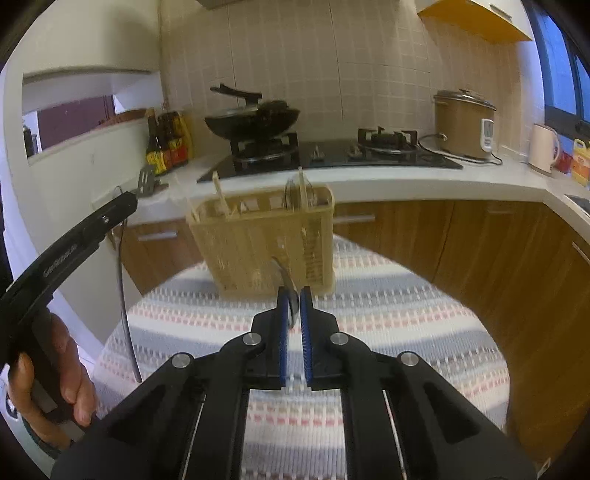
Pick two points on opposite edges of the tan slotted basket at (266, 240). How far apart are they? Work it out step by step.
True size: about 15.9 cm
Edges: (259, 189), (263, 298)
Apparent size = sqrt((263 - 259)^2 + (298 - 189)^2) = 109 px
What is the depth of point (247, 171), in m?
0.543
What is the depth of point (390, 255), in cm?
55.3
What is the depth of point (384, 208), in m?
0.474
